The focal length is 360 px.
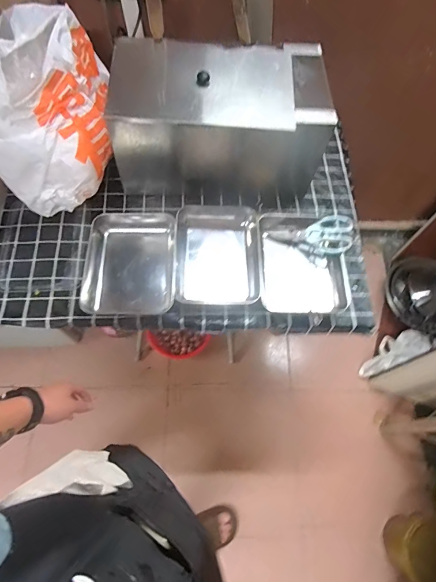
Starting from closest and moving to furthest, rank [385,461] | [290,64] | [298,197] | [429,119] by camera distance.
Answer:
[290,64]
[298,197]
[429,119]
[385,461]

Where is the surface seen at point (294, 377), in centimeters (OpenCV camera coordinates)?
(31.1, 34.9, 143.8)

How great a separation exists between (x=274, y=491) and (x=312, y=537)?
0.608 feet

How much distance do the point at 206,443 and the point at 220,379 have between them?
24.9 centimetres

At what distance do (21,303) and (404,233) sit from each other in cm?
162.5

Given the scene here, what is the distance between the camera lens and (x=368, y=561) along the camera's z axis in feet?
3.873

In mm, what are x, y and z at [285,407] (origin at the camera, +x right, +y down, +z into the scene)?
(270, 463, 1418)

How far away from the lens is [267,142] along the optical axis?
939 millimetres

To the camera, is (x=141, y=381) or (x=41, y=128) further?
(x=141, y=381)

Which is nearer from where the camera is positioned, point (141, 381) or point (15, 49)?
point (15, 49)

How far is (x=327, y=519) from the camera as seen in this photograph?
4.081 feet

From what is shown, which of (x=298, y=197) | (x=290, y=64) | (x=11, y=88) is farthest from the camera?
(x=298, y=197)

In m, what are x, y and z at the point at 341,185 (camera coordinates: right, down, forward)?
(0.338, -0.290, 0.976)

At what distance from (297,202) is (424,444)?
1060 millimetres

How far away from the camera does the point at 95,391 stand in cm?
141.6

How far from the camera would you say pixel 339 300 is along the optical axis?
805mm

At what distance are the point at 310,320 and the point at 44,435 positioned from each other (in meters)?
1.119

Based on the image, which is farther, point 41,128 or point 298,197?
point 298,197

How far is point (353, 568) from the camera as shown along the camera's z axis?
117.7 cm

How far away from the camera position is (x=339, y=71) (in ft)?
3.214

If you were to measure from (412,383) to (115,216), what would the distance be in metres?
1.158

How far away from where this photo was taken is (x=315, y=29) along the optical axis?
90.2cm

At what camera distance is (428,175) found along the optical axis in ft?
4.639
